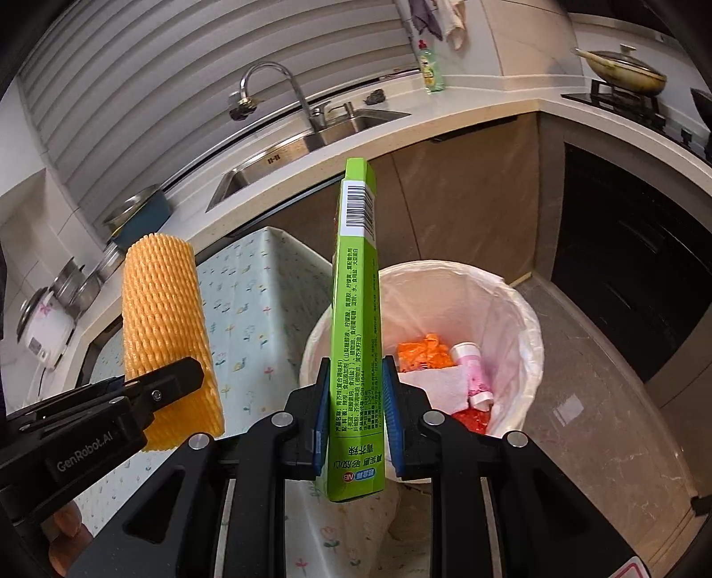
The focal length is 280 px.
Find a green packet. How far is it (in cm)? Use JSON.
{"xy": [354, 454], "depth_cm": 9.2}
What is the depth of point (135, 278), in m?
0.127
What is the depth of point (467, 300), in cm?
33.3
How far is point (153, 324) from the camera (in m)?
0.121
